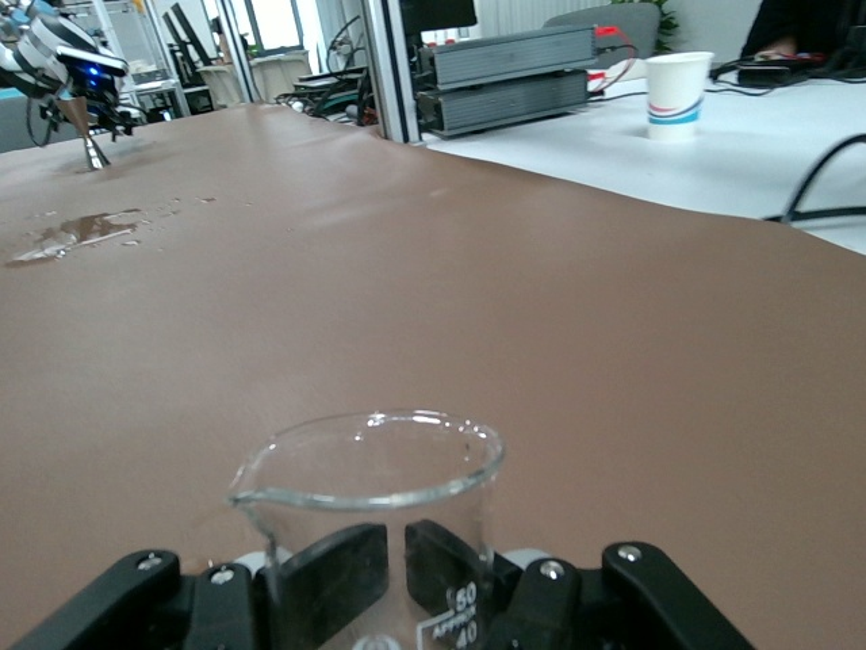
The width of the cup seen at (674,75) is 56 millimeters.
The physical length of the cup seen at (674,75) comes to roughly 90 millimeters.
